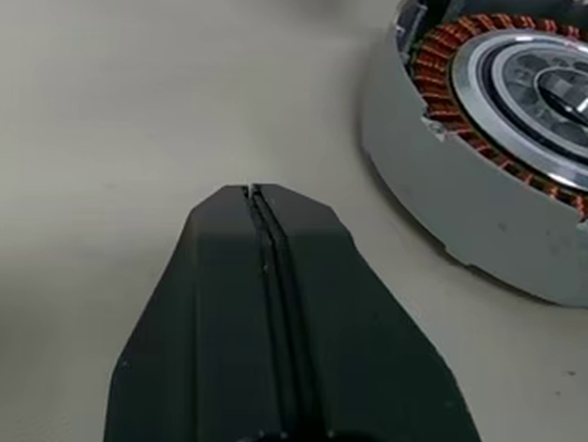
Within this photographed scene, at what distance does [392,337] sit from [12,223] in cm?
9.6

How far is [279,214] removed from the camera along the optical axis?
0.276 feet

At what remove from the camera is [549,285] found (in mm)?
159

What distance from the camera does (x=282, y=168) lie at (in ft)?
0.565

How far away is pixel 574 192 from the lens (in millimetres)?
156

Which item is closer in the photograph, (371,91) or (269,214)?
(269,214)

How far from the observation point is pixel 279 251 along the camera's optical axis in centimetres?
7.6

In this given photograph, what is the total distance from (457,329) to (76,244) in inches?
3.11

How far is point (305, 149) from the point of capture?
0.585ft

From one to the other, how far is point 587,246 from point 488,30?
2.58 inches

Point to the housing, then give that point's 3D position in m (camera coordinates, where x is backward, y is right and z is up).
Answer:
[562, 168], at (-0.158, 0.055, 0.011)

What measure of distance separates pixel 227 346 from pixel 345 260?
0.055 ft

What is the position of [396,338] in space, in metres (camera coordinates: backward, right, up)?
(-0.069, 0.009, -0.010)

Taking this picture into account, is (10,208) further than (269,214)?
Yes

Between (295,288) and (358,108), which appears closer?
(295,288)

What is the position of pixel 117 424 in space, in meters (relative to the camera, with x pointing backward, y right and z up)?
(-0.061, -0.015, -0.017)

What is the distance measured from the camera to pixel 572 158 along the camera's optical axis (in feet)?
0.529

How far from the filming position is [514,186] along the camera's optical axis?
147 mm
